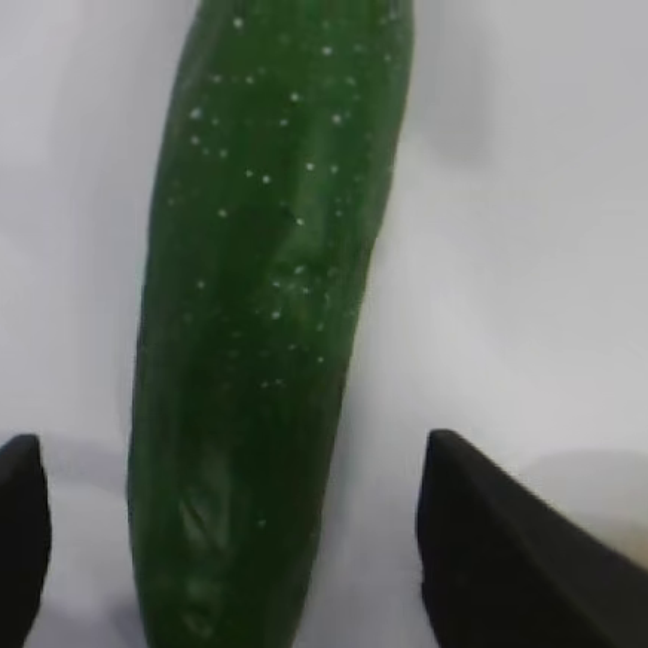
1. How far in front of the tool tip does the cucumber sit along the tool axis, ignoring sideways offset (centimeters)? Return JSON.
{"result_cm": 2.1}
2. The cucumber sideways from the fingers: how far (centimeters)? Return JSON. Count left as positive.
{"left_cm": -0.7}
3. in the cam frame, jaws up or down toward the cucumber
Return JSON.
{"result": "up"}
